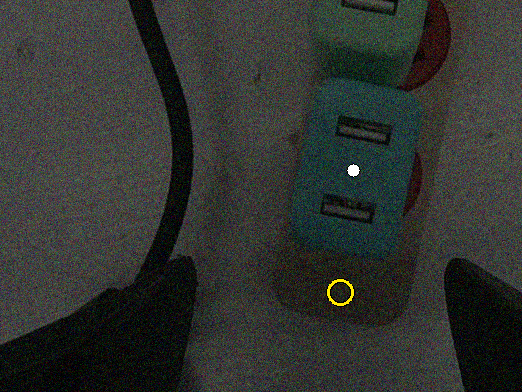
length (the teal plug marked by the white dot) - 4 cm
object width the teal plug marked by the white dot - 3 cm
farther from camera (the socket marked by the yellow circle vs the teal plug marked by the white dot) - the socket
